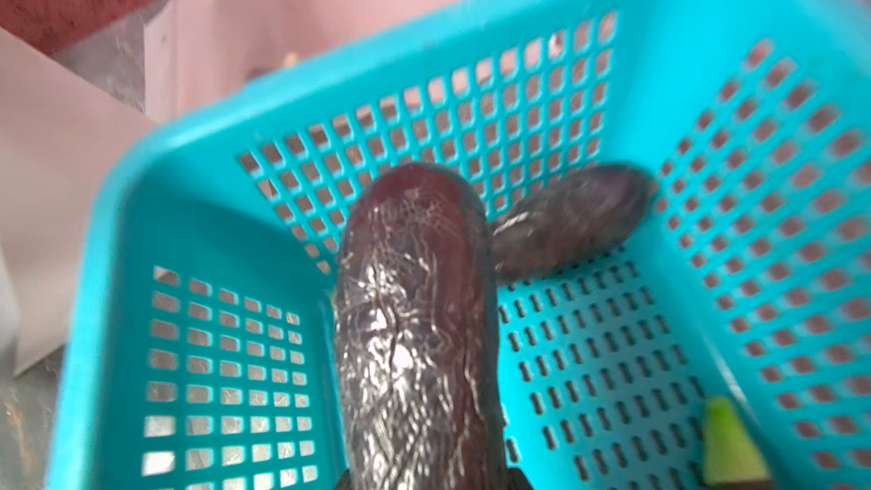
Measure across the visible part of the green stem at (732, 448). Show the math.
Real span ≈ 3.5 cm
Opposite edges: (726, 397), (737, 483)
Span in the image = sqrt((737 - 726)^2 + (483 - 397)^2) = 87 px
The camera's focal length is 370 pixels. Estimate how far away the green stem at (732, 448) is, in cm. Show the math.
Distance from the camera = focal length * real span / span in the image = 370 * 3.5 / 87 = 14.9 cm
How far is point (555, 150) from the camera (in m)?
0.196
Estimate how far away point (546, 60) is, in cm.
16.0
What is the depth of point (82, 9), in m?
0.427
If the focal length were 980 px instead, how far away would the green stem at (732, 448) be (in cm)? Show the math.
Distance from the camera = focal length * real span / span in the image = 980 * 3.5 / 87 = 39.4 cm
